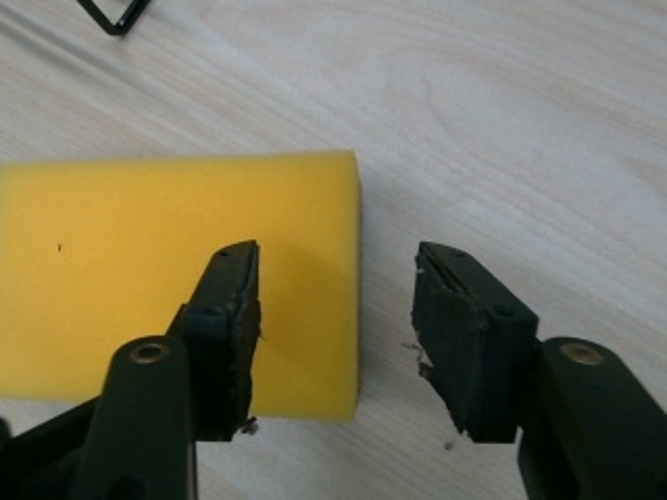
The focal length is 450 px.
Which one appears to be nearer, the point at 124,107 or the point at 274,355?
the point at 274,355

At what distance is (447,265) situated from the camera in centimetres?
9.1

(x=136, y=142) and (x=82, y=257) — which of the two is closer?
(x=82, y=257)

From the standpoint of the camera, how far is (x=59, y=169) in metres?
0.126

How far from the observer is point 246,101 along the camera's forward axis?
0.526ft

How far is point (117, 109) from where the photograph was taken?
0.164m

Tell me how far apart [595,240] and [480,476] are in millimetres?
78

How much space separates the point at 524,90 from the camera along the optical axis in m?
0.153

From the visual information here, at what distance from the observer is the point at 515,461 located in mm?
134

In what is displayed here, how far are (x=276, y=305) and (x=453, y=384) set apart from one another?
5.2cm

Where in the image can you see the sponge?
(115, 273)

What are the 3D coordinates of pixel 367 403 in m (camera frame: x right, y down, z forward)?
(0.010, 0.047, 0.140)

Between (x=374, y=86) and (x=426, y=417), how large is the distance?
109mm

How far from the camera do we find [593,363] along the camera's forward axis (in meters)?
0.069

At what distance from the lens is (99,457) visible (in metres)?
0.048

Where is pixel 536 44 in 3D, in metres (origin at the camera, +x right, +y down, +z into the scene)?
(0.067, -0.068, 0.155)

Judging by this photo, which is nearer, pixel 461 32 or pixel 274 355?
pixel 274 355

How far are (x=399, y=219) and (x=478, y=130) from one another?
0.129 ft
